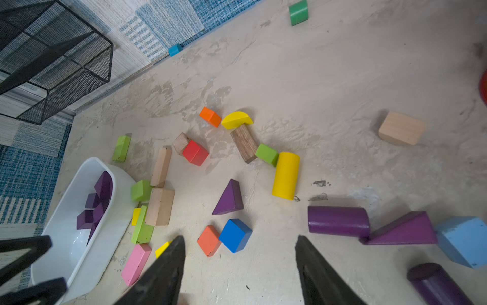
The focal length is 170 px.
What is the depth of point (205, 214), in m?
0.29
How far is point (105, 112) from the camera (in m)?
0.54
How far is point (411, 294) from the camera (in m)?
0.17
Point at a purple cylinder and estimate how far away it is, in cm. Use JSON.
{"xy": [338, 221], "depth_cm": 19.2}
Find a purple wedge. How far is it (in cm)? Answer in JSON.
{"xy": [229, 199], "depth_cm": 25.6}
